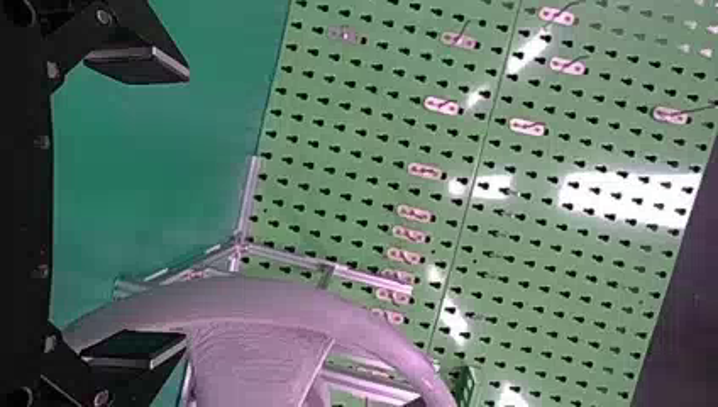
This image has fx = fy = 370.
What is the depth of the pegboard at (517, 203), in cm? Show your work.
True size ≈ 98.6 cm
Opposite edges: (256, 203), (691, 203)
Size in the image = 691 − 256 = 435 px
Depth = focal length × true size / size in the image = 370 × 98.6 / 435 = 83.9 cm
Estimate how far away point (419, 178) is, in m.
0.826
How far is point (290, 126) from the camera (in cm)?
82.5
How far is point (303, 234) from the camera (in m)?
0.843
